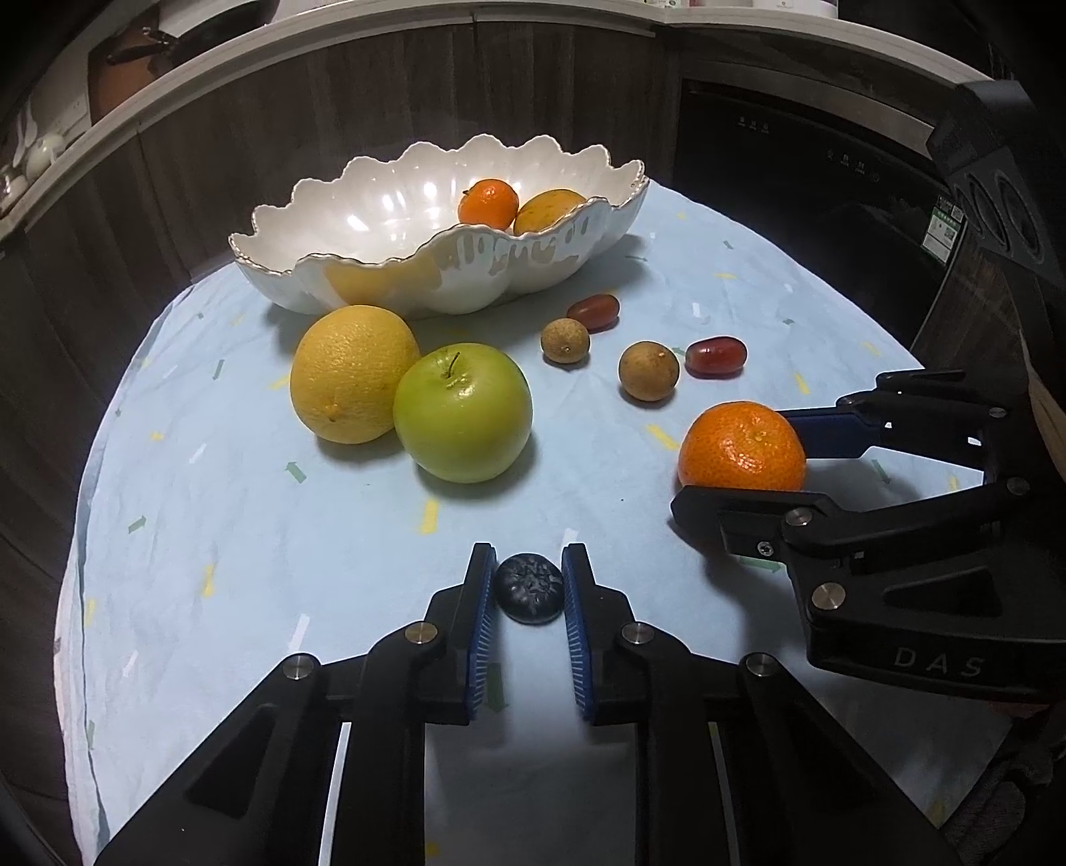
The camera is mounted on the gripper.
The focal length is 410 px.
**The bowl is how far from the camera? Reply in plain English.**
Looking through the camera, the bowl is about 294 mm away.

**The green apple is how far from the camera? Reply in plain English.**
Looking through the camera, the green apple is about 122 mm away.

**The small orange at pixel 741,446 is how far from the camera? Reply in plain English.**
Looking through the camera, the small orange at pixel 741,446 is about 115 mm away.

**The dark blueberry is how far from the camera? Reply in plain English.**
Looking through the camera, the dark blueberry is about 110 mm away.

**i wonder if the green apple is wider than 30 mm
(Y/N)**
Y.

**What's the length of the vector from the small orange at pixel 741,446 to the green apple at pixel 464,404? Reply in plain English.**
The estimated distance from the green apple at pixel 464,404 to the small orange at pixel 741,446 is 86 mm.

